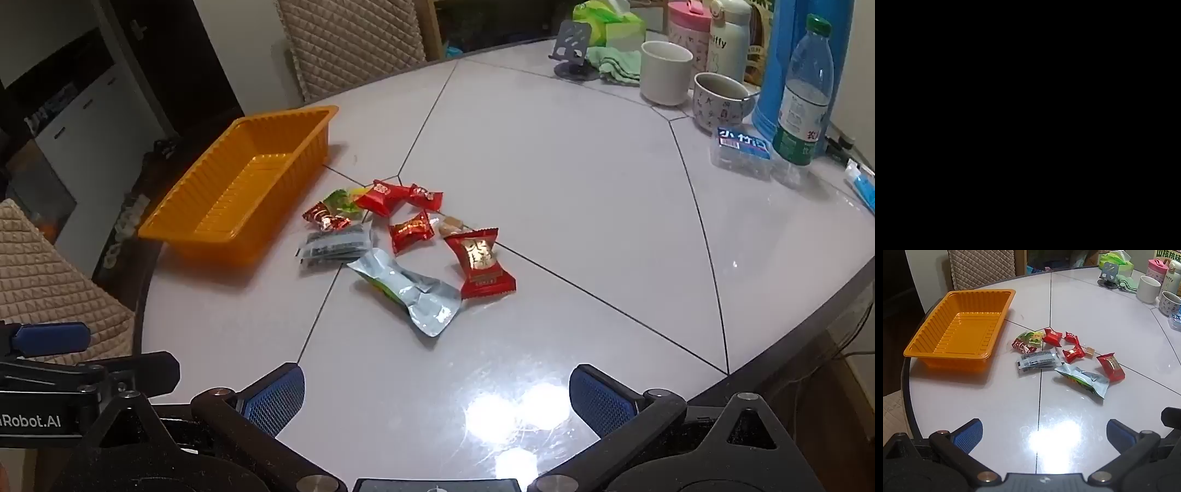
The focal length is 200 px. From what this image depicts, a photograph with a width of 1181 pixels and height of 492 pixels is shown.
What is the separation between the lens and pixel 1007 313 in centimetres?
55.6

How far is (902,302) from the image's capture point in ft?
7.004

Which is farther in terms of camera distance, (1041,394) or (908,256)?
(908,256)

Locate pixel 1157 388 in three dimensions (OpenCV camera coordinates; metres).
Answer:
(0.285, 0.039, 0.379)

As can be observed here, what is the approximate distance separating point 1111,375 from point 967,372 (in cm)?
30.9

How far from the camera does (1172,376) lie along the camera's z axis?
0.399m

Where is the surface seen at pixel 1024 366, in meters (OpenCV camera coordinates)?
(-0.014, -0.009, 0.396)

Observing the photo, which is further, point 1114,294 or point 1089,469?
point 1114,294

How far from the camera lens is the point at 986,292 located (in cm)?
52.1

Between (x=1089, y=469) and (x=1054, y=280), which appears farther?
(x=1054, y=280)

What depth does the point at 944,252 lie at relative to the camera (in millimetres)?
1126

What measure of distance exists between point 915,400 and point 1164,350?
65.1cm

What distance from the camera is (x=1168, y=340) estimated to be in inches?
19.13

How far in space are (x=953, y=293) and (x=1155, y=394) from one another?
61.5 cm

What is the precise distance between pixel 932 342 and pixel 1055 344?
1.028ft

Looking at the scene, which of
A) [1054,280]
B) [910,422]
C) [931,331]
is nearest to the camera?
[910,422]

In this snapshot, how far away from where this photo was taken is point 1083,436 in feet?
1.058

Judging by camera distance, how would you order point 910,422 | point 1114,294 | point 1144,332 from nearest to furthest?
point 910,422 < point 1144,332 < point 1114,294

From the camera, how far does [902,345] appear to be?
1.599 metres

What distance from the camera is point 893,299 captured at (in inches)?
87.80

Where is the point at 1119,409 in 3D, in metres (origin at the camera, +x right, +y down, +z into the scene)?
(0.171, 0.077, 0.351)

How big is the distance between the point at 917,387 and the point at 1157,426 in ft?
1.728

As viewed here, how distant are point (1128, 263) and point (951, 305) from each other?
0.739 meters
